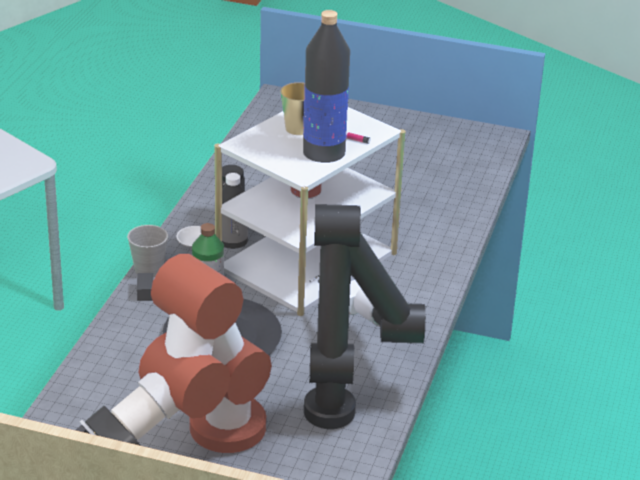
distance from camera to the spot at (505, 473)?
396 cm.
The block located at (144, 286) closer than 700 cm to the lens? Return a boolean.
True
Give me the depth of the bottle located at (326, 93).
320 cm.
